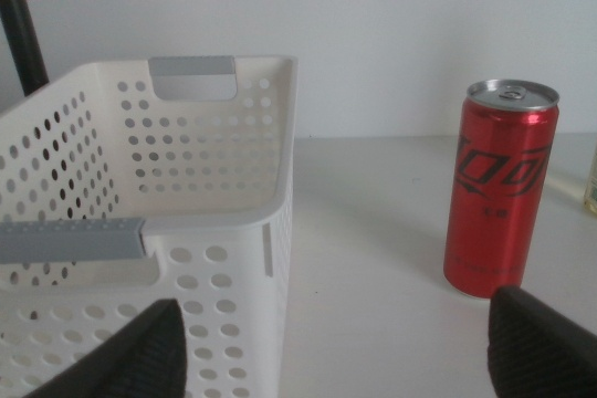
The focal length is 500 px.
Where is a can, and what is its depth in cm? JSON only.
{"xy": [509, 112], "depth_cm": 29.0}
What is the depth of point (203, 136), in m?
0.452
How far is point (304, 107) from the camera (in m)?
0.603
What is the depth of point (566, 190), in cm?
52.9
